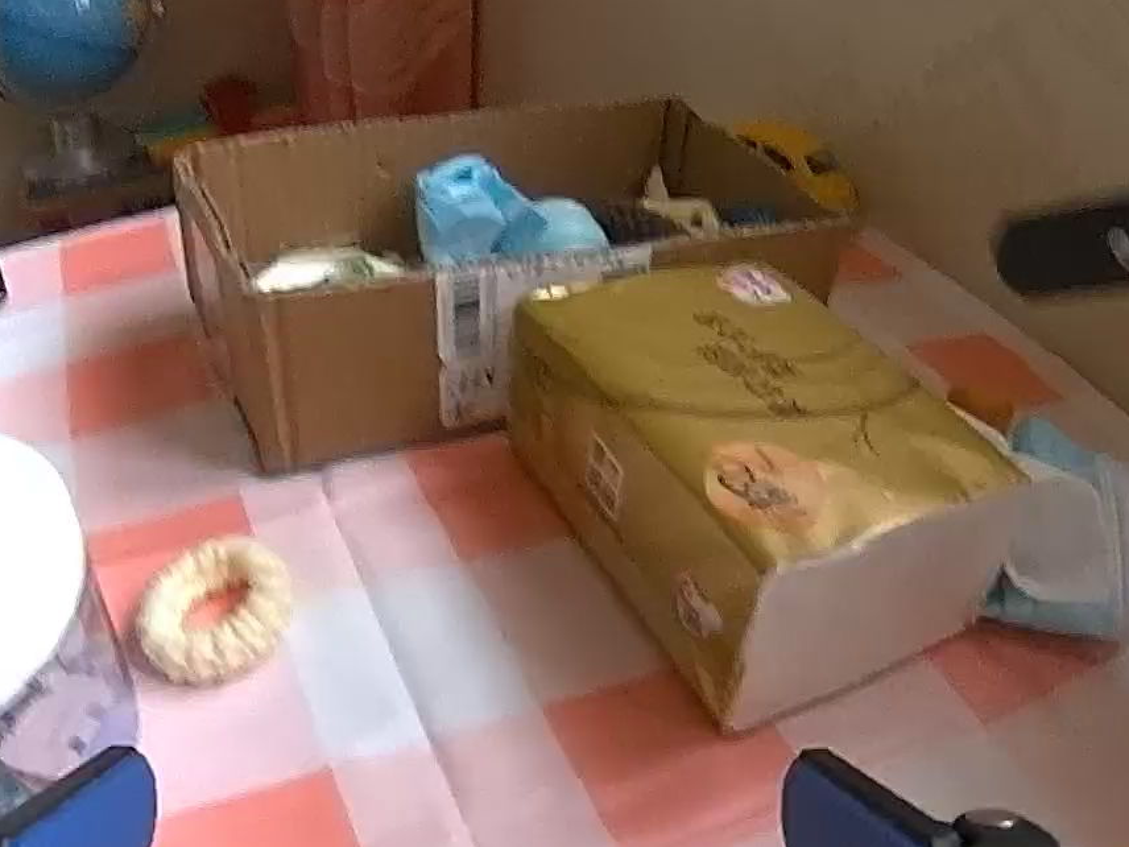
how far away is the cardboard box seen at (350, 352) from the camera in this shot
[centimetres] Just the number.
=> 29.6
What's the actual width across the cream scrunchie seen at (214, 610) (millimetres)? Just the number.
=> 46
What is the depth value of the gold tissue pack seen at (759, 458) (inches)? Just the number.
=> 9.1
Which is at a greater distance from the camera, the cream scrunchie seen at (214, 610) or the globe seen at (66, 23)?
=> globe
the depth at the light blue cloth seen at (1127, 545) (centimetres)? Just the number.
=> 25.6
